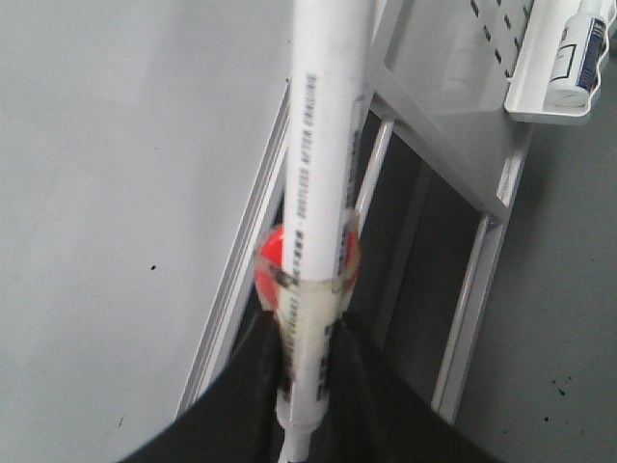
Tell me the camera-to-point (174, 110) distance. Point (174, 110) sits about 202 millimeters away.
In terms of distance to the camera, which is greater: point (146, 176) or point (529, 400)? Point (529, 400), it's more distant.
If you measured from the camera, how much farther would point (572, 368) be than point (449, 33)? Something like 439 millimeters.
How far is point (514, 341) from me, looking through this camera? That's 911 millimeters.
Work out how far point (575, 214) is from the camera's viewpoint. Close to 916 millimeters.
